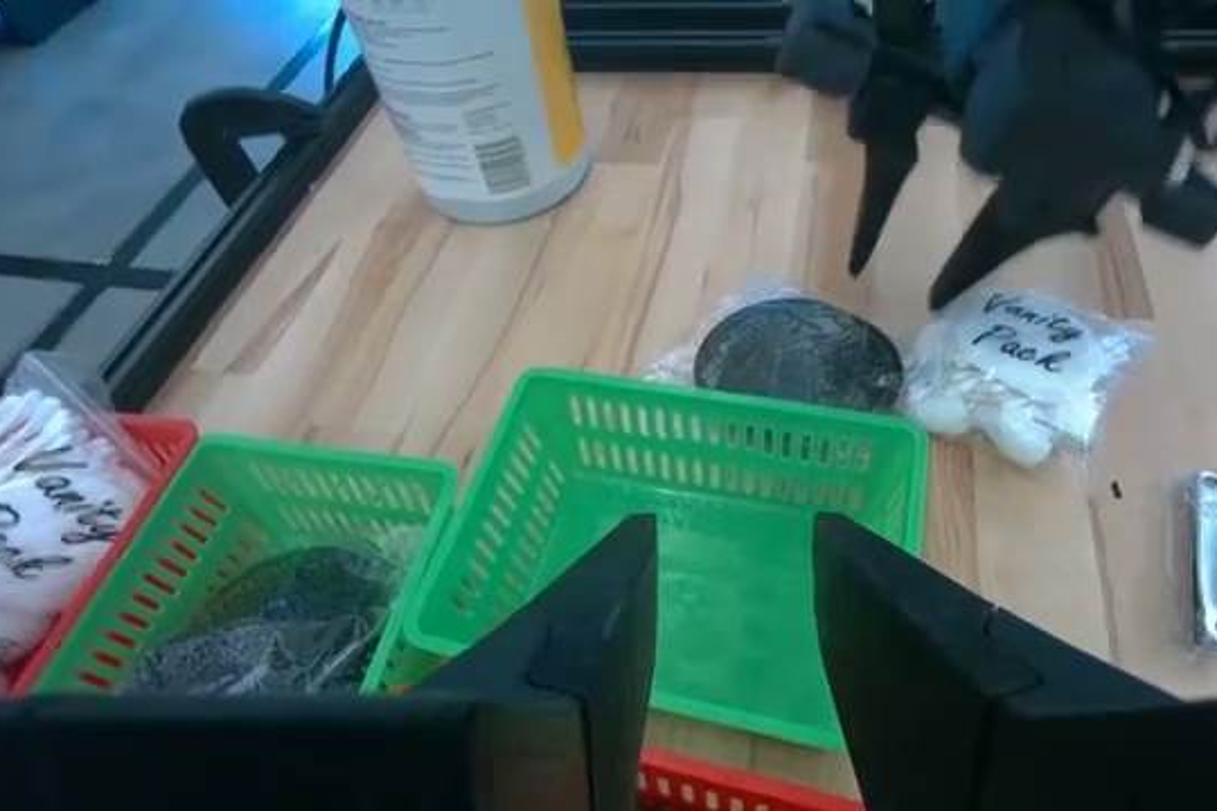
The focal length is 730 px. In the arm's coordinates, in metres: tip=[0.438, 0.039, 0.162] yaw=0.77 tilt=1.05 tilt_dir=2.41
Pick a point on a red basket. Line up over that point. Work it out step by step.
Red basket: at (165, 435)
Going straight down, the gripper lands at: (773, 797)
Gap right in the image ≈ -0.225 m
Gap up in the image ≈ 0.119 m
Image right, in the arm's axes = (cos(yaw), sin(yaw)) = (cos(0.77), sin(0.77)) = (0.718, 0.696)
Image up, in the arm's axes = (-sin(yaw), cos(yaw)) = (-0.696, 0.718)
Move = gap right · image right + gap up · image up = -0.225 · (0.718, 0.696) + 0.119 · (-0.696, 0.718) = (-0.244, -0.071) m
New position = tip + move = (0.438, 0.039) + (-0.244, -0.071) = (0.194, -0.032) m
Distance to move = √((-0.244)² + (-0.071)²) = 0.254 m
Lined up to begin with (within 0.02 m)? 0.254 ≥ 0.02, so no
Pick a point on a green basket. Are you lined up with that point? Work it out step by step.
Green basket: at (611, 449)
Going straight down, the gripper lands at: (773, 797)
Gap right in the image ≈ -0.056 m
Gap up in the image ≈ 0.126 m
Image right, in the arm's axes = (cos(yaw), sin(yaw)) = (cos(0.77), sin(0.77)) = (0.718, 0.696)
Image up, in the arm's axes = (-sin(yaw), cos(yaw)) = (-0.696, 0.718)
Move = gap right · image right + gap up · image up = -0.056 · (0.718, 0.696) + 0.126 · (-0.696, 0.718) = (-0.128, 0.051) m
New position = tip + move = (0.438, 0.039) + (-0.128, 0.051) = (0.310, 0.090) m
Distance to move = √((-0.128)² + 0.051²) = 0.138 m
Lined up (within 0.02 m)? 0.138 ≥ 0.02, so no
